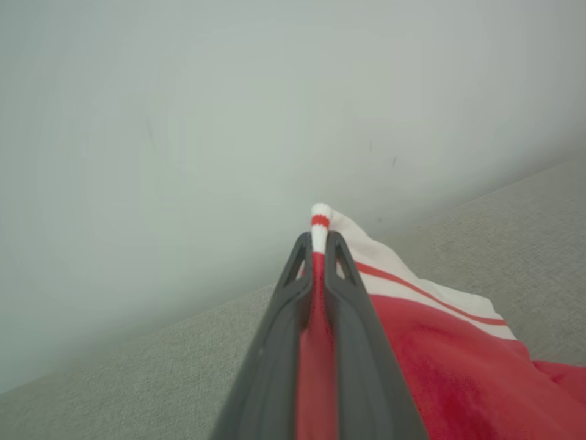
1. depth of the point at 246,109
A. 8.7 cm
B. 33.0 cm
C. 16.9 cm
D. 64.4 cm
B
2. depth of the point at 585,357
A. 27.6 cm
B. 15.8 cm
B
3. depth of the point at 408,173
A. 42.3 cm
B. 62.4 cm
A
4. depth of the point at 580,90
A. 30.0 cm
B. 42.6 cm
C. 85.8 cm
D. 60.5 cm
B
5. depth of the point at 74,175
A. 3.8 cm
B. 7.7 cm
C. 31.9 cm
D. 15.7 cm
C
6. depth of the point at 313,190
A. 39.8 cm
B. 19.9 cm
A
